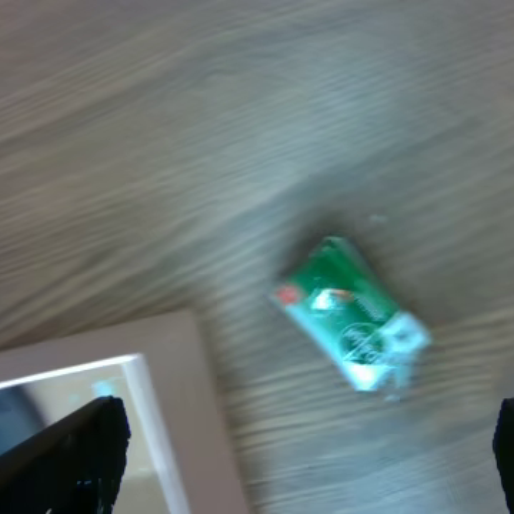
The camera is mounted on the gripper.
the small green cardboard packet aperture needed: 53 mm.
estimated depth of the small green cardboard packet: 283 mm.
